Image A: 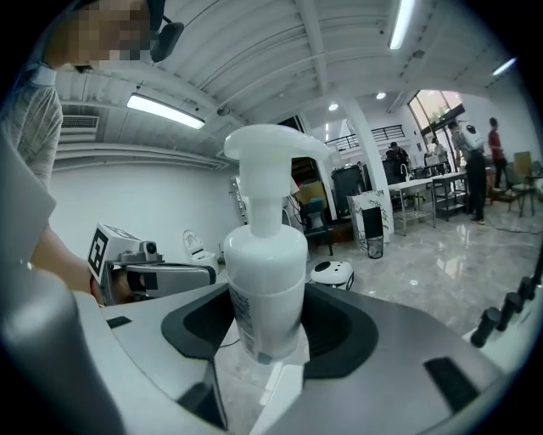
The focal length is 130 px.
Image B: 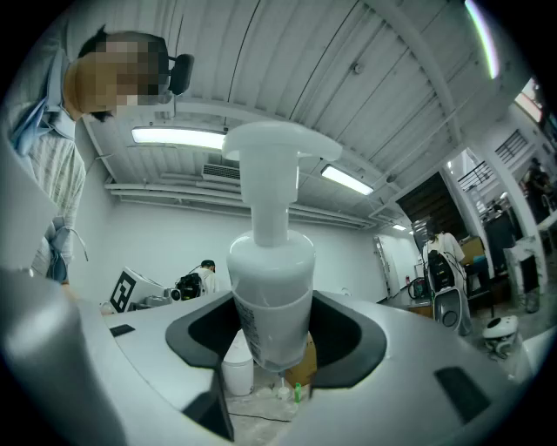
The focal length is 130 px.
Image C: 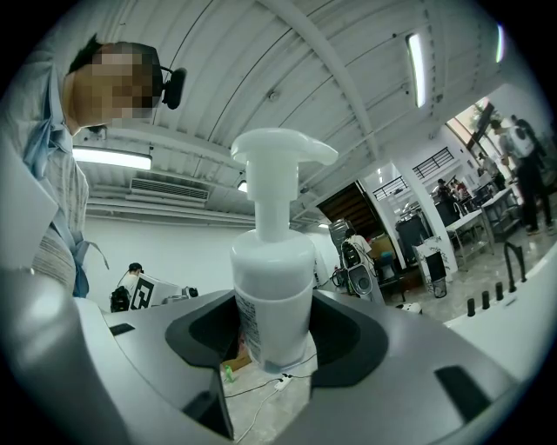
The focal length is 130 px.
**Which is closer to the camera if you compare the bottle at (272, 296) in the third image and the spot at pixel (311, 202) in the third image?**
the bottle at (272, 296) in the third image

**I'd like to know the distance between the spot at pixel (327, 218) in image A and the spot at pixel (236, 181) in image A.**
3.15 meters

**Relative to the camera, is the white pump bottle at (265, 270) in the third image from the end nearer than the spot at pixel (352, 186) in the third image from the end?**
yes

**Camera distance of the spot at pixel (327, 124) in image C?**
1.60 meters

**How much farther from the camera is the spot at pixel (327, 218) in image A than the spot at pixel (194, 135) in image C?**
1.11 meters

